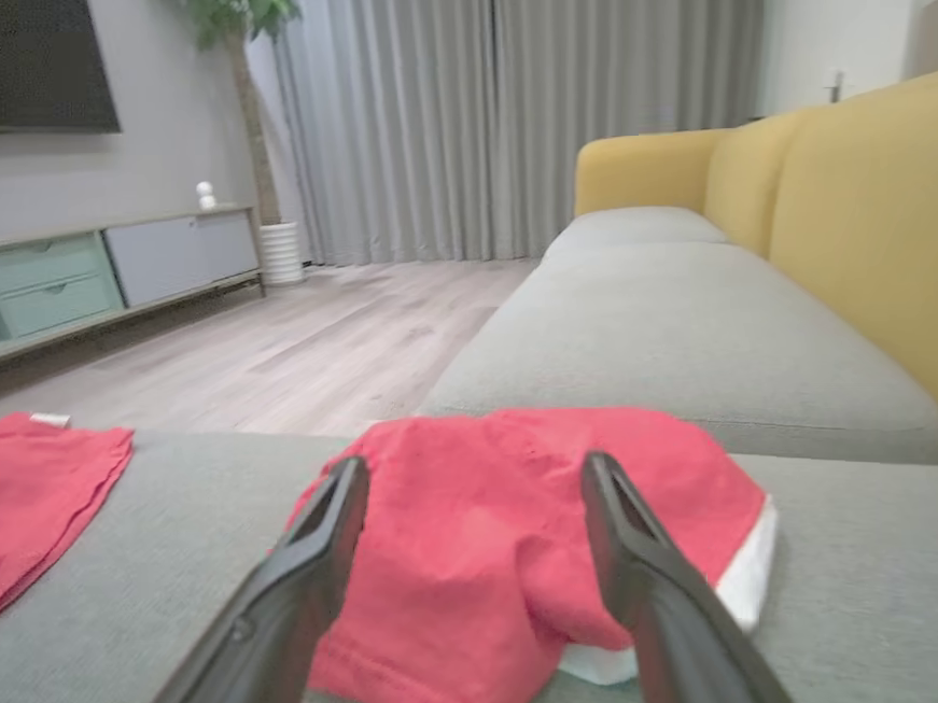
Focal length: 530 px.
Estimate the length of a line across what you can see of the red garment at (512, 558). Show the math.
Physical size ≈ 13.2 cm
Opposite edges: (405, 420), (577, 642)
Size in the image = √((577 − 405)² + (642 − 420)²) = 281 px
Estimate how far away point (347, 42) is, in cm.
326.8
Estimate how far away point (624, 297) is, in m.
0.82
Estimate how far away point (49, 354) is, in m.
2.23
